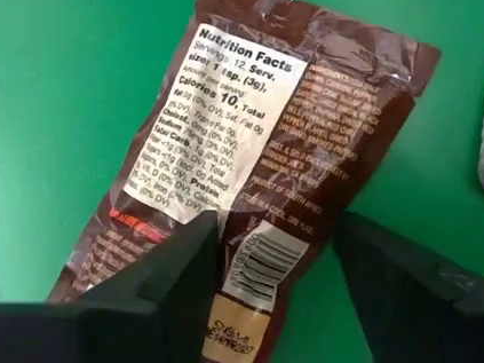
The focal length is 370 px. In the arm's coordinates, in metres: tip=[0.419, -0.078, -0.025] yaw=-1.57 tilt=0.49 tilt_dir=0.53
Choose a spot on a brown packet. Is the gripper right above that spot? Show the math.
Brown packet: at (267, 147)
Spot straight below the gripper: (281, 225)
Error right in the image ≈ 0.000 m
Error up in the image ≈ 0.021 m
Image right, in the arm's axes = (cos(yaw), sin(yaw)) = (cos(-1.57), sin(-1.57)) = (0.001, -1.000)
Image up, in the arm's axes = (-sin(yaw), cos(yaw)) = (1.000, 0.001)
Move = error right * image right + error up * image up = 0.000 * (0.001, -1.000) + 0.021 * (1.000, 0.001) = (0.021, 0.000) m
Target = tip + move = (0.419, -0.078) + (0.021, 0.000) = (0.440, -0.078) m
Distance to move = sqrt(0.021^2 + 0.000^2) = 0.021 m
Lined up (within 0.02 m)? 0.021 >= 0.02, so no
